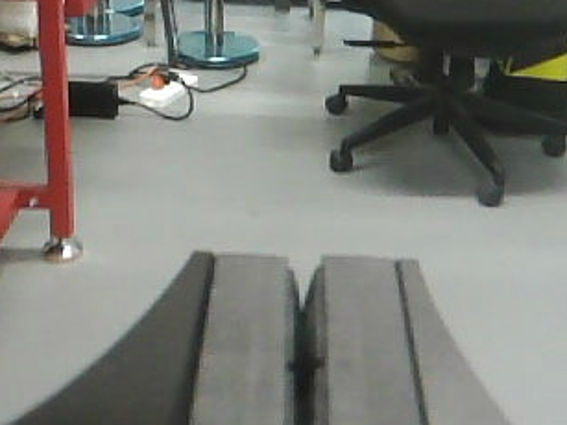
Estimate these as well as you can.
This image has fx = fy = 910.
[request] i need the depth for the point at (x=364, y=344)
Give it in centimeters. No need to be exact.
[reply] From the lens, the point at (x=364, y=344) is about 10 centimeters away.
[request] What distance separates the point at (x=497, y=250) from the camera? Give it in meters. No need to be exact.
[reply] The point at (x=497, y=250) sits 1.90 meters from the camera.
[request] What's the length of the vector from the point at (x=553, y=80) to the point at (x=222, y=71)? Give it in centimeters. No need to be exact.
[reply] As the crow flies, the point at (x=553, y=80) to the point at (x=222, y=71) is 98 centimeters.
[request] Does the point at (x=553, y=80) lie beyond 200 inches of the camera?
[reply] Nope
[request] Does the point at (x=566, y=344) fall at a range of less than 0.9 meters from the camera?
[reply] Nope
